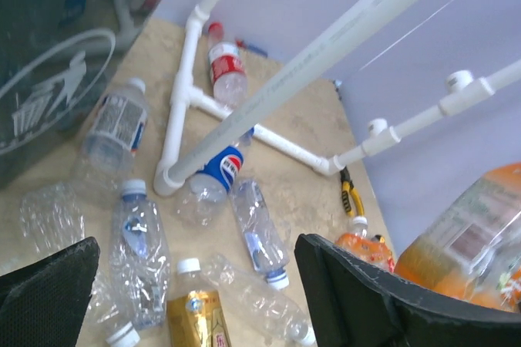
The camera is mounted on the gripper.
**If the white cap at <123, 340> were nudged toward the picture's centre line, which way would it travel, left or right?**
right

**If the gripper's shell got scuffed by the white cap at <123, 340>, which side, right or left in the camera's view, would the scuff least likely be on?**
right

